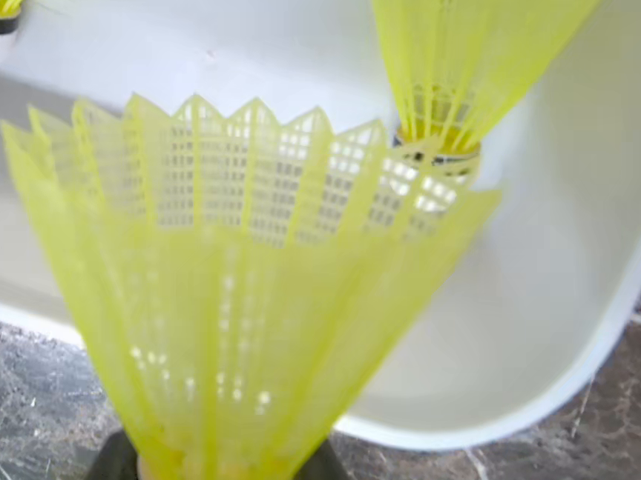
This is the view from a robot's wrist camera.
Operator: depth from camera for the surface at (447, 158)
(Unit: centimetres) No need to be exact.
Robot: Roughly 17 cm from the viewpoint.
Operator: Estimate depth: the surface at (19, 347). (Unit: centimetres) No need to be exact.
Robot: 20 cm, roughly.
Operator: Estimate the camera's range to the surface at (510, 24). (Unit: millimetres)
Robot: That's 139 mm.
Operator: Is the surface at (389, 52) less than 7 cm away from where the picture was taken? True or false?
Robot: false
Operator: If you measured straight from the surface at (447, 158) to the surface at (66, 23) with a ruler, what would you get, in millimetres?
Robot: Somewhere around 141 mm.
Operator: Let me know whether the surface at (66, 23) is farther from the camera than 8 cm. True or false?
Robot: true
